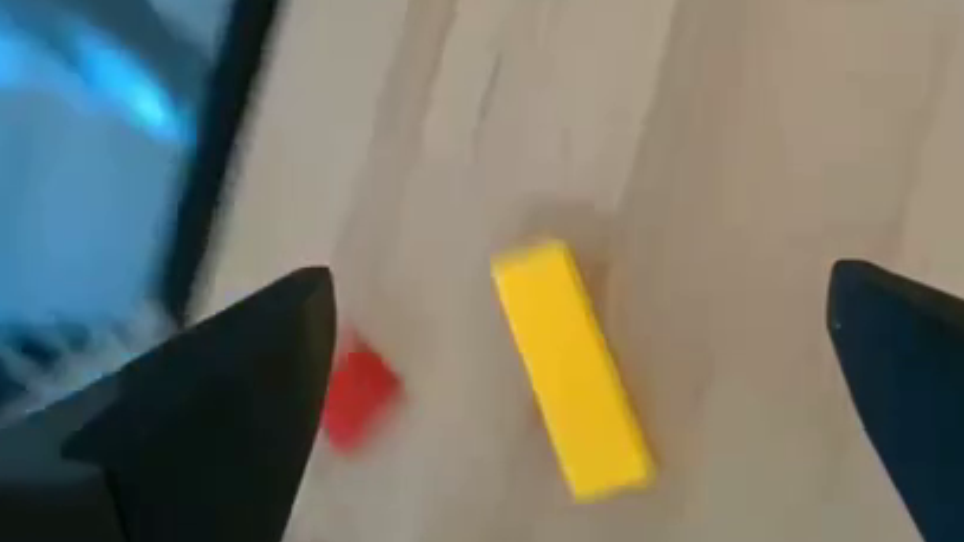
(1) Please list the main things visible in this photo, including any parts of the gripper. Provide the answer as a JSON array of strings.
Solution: ["yellow rectangular block", "red block", "wooden surface", "left gripper finger", "right gripper finger", "blue area with a black edge"]
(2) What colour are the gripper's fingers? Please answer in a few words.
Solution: Black or very dark
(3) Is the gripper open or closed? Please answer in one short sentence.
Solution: The gripper is open.
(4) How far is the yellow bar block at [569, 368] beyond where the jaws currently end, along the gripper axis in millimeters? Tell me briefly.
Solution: The yellow bar block at [569, 368]: 134 mm.
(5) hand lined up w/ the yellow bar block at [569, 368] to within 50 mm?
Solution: no
